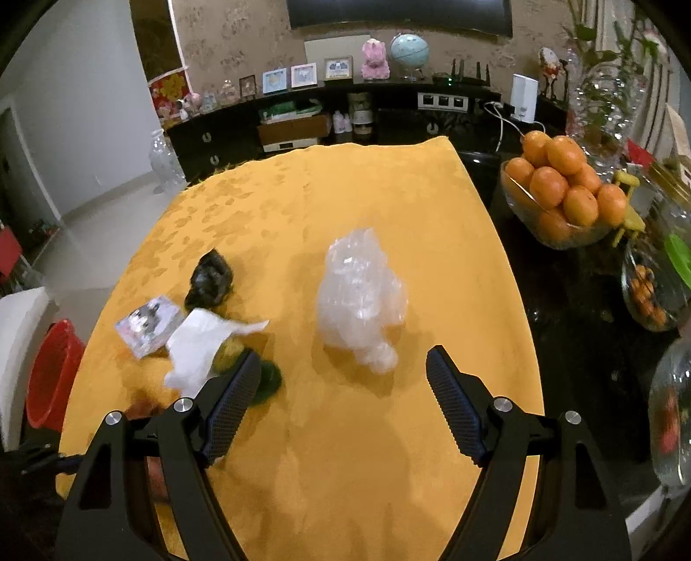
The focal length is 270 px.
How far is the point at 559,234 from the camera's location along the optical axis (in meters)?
0.235

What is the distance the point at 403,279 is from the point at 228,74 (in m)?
1.746

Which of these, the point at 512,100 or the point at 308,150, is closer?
the point at 308,150

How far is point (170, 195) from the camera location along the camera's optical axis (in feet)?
4.639

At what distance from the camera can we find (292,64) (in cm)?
116.7

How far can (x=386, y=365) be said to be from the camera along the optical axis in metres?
0.189

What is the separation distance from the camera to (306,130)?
3.802 feet

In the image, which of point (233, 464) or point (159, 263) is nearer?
point (233, 464)

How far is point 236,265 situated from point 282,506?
0.258 metres

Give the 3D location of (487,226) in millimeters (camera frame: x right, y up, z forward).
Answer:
(175, 67, 295)

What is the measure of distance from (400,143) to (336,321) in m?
1.125

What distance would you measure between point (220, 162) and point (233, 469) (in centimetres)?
143.7

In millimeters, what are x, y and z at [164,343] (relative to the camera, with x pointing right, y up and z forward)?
(-178, -61, 216)

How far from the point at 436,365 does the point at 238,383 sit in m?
0.077

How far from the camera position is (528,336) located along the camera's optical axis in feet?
0.623

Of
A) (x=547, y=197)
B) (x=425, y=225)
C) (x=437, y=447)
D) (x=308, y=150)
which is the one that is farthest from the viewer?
(x=308, y=150)

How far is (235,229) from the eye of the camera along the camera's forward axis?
0.354m

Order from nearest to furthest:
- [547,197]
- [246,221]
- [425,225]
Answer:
1. [547,197]
2. [425,225]
3. [246,221]

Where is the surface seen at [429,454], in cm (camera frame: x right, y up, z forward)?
(5.9, -12.3, 15.4)

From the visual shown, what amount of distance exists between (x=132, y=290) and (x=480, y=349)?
433 millimetres

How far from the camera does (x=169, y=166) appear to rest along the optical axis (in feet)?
4.671

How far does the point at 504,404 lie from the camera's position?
0.225 feet

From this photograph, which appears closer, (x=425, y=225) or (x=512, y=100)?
(x=425, y=225)
